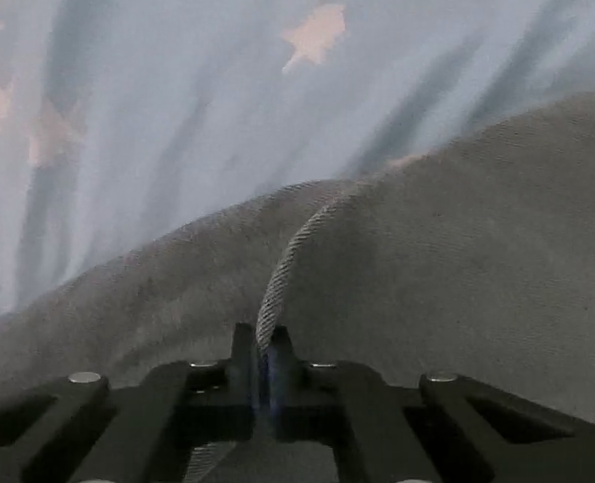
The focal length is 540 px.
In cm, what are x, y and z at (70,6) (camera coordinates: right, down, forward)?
(-10.3, -10.7, 21.5)

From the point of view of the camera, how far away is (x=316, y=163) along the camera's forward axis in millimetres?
193

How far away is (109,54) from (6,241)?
0.299ft

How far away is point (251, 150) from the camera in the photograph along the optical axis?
0.648 ft

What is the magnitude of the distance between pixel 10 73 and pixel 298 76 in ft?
0.44

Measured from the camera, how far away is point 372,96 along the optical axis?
19.2 centimetres

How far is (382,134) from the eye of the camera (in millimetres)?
190

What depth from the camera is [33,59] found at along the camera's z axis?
21.4 cm

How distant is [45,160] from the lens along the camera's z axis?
20.7 centimetres

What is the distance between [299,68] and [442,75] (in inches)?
2.15

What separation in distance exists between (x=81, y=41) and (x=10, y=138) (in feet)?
0.17

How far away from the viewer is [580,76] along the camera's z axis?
0.18 metres

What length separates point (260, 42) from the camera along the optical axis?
202 mm

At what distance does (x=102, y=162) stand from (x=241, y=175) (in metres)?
0.06

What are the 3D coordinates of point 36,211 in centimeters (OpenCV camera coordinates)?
(-10.7, -1.1, 20.5)

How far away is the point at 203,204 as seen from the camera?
197 mm

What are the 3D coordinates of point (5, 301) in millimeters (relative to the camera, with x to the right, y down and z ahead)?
(-119, 27, 199)

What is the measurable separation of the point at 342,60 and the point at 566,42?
93mm
